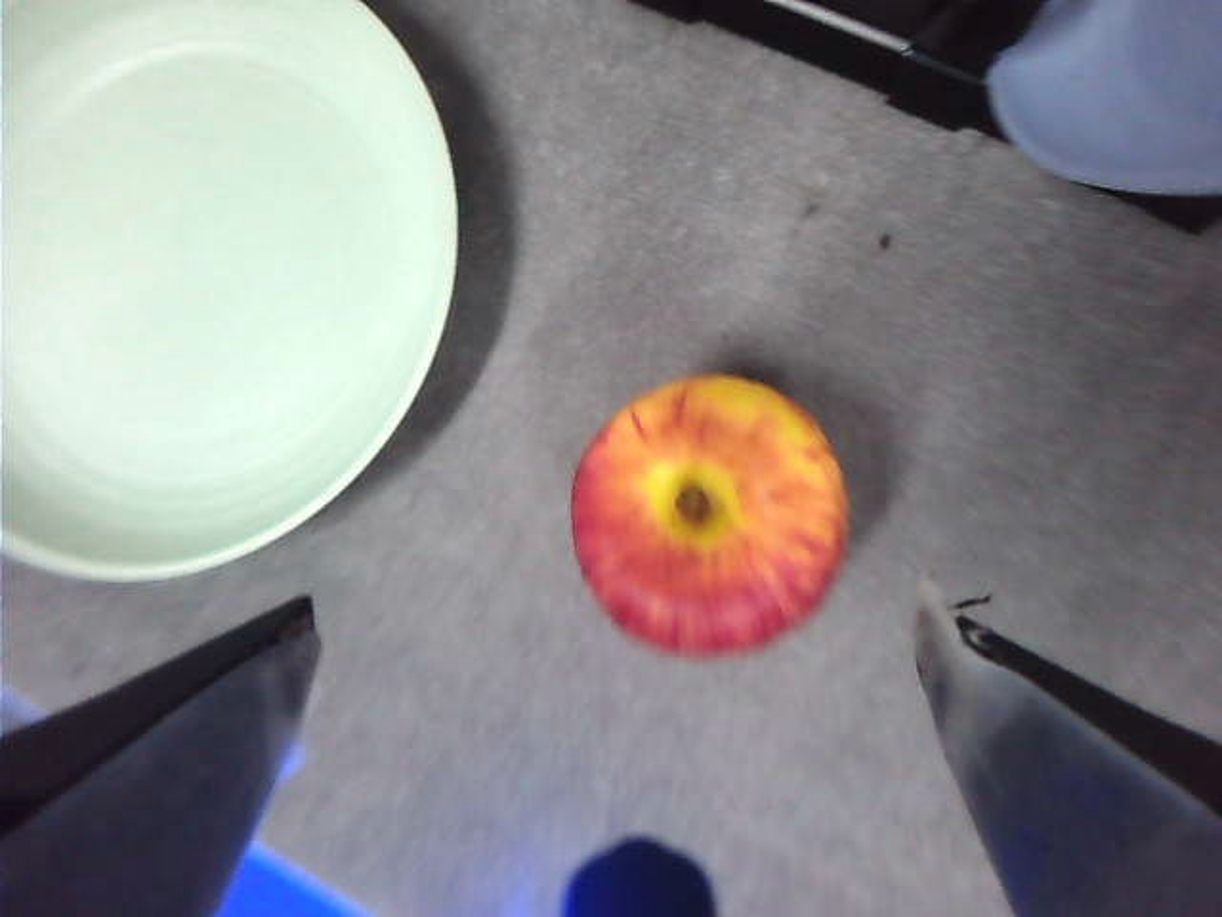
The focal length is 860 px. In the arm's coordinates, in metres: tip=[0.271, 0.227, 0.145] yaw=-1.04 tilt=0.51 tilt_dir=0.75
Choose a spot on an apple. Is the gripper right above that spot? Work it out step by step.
Apple: at (711, 509)
Spot straight below the gripper: (658, 602)
Gap right in the picture: about 0.013 m
Gap up in the picture: about 0.022 m
Picture right, in the arm's axes = (cos(yaw), sin(yaw)) = (cos(-1.04), sin(-1.04)) = (0.506, -0.862)
Picture up, in the arm's axes = (-sin(yaw), cos(yaw)) = (0.862, 0.506)
Move = gap right * picture right + gap up * picture up = 0.013 * (0.506, -0.862) + 0.022 * (0.862, 0.506) = (0.026, 0.000) m
New position = tip + move = (0.271, 0.227) + (0.026, 0.000) = (0.297, 0.227) m
Length of the move = sqrt(0.026^2 + 0.000^2) = 0.026 m
Lined up (within 0.02 m)? 0.026 >= 0.02, so no
